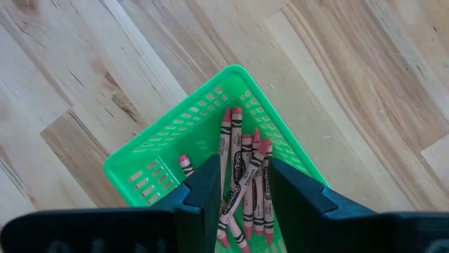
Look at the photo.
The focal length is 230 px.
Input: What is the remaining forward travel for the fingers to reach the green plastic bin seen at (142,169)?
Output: About 2.3in
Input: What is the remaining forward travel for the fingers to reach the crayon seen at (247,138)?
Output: About 3.1in
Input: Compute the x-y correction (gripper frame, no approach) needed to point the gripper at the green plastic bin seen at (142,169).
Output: 3.1in left, 1.4in down
